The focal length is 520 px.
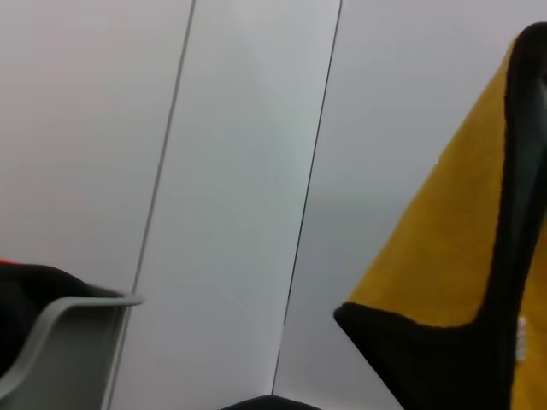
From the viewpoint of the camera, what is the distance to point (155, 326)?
0.612 meters

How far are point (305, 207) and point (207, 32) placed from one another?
0.357 meters

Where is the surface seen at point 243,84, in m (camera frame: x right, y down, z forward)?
(-0.033, -0.166, 0.702)

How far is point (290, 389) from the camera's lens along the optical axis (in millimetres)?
839

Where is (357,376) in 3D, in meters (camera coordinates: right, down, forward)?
(0.137, 0.258, 0.800)

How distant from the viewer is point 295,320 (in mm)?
857

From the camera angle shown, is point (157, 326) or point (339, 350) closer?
point (157, 326)

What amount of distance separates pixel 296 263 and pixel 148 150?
1.259 feet

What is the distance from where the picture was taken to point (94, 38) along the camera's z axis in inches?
19.76

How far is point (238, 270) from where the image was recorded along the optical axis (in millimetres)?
738

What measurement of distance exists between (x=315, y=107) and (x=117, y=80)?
16.46 inches

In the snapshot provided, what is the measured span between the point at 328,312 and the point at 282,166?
0.246m

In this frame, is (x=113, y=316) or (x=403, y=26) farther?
(x=403, y=26)

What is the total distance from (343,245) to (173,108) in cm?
38.2

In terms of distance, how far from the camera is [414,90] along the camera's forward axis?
84.2 cm

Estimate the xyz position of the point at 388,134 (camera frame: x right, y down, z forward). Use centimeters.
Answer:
(19.6, -11.8, 84.7)

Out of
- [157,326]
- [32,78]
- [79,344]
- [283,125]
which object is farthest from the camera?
[283,125]

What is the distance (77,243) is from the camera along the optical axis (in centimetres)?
51.1

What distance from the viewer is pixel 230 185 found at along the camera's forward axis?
0.699 meters

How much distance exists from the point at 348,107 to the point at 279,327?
38.6 cm

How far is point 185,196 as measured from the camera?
628 millimetres

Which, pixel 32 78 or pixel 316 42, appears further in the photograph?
pixel 316 42

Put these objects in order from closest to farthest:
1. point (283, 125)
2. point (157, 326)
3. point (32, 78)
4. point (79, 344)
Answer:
point (79, 344)
point (32, 78)
point (157, 326)
point (283, 125)
